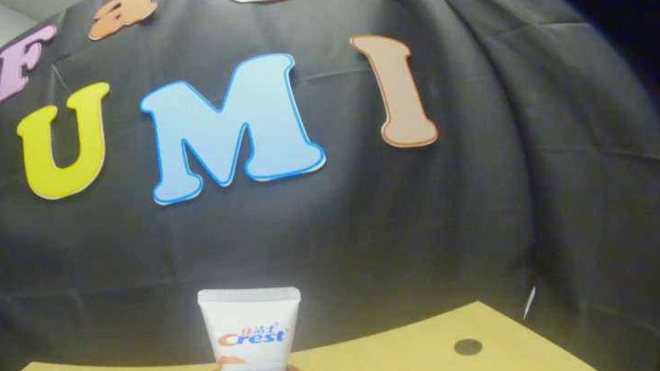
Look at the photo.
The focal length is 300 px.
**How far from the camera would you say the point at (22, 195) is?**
about 42.6 centimetres

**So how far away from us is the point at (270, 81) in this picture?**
about 57.8 centimetres

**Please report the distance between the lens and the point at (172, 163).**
about 52.6 centimetres

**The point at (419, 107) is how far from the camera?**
about 62.4 centimetres

